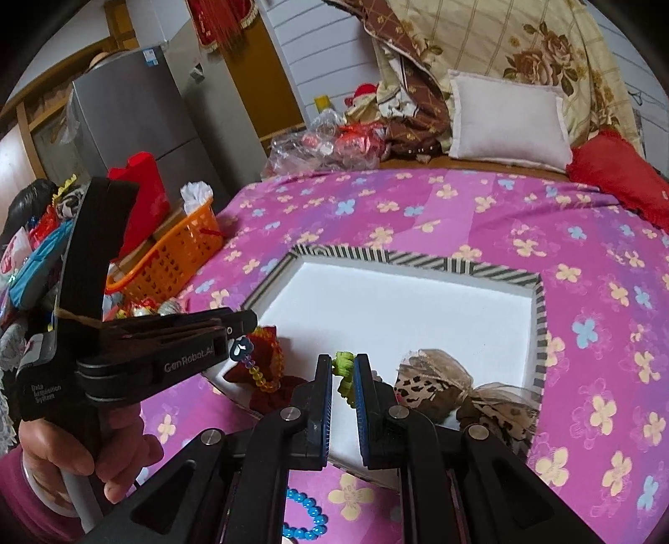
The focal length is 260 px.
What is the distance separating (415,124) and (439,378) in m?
0.78

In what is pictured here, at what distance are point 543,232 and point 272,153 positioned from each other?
797 mm

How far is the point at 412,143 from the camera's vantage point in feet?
2.17

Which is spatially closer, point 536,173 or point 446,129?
point 536,173

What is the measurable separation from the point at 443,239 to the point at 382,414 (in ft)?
1.02

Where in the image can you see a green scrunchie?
(345, 370)

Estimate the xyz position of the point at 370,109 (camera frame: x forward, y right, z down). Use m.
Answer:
(0.763, 0.126, -0.693)

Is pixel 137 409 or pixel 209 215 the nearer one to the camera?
pixel 137 409

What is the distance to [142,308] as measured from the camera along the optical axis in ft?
1.30

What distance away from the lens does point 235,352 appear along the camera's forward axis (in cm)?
19.6

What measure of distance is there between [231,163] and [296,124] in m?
0.64

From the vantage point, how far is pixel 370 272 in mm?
336

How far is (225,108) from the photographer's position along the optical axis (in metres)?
1.14

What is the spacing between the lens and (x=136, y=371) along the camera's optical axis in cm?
7.7

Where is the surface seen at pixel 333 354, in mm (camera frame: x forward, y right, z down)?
(268, -4, 60)

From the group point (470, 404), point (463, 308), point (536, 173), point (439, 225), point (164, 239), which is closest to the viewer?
point (470, 404)

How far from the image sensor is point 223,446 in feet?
0.19

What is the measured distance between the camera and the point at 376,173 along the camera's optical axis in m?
0.61
